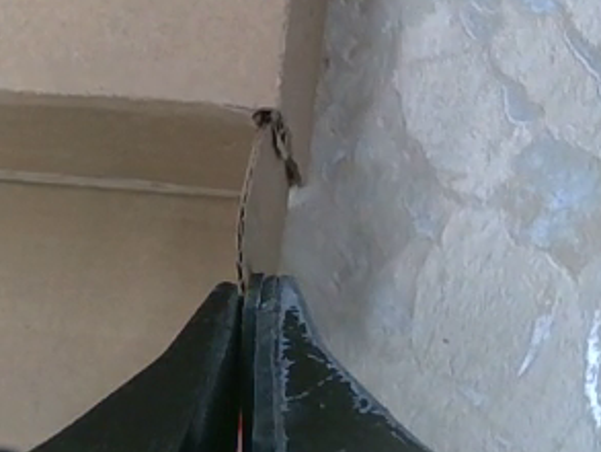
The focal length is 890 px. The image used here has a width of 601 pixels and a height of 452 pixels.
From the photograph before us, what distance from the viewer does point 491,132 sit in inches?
7.63

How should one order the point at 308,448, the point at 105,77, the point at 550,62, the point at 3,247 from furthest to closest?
the point at 550,62 > the point at 3,247 > the point at 105,77 > the point at 308,448

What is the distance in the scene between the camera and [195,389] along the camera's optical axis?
3.92 inches

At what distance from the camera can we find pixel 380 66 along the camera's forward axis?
0.650 ft

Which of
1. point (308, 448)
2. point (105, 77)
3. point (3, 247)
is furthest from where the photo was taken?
point (3, 247)

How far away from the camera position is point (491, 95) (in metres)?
0.195

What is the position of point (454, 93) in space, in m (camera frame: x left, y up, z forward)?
(-0.034, 0.030, 0.196)

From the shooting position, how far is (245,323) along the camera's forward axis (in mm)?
128

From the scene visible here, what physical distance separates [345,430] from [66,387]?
0.311 ft

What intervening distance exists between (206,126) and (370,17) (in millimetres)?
67

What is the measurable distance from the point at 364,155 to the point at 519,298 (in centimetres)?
4.5

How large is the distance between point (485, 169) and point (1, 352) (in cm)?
10.6

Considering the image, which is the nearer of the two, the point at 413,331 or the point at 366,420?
the point at 366,420

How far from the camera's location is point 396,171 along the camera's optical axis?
19.4cm

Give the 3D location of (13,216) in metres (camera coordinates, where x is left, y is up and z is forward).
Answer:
(0.056, 0.002, 0.172)

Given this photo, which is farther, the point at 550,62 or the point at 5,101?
the point at 550,62

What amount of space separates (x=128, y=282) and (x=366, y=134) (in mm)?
62

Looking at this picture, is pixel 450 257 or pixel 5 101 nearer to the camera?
pixel 5 101

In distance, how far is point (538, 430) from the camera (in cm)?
18.3

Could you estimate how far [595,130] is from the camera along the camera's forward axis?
192 millimetres

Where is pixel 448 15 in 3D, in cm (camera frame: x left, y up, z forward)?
(-3.4, 4.8, 19.9)

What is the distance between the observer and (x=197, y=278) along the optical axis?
16.8 cm

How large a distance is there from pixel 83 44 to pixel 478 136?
0.298 feet
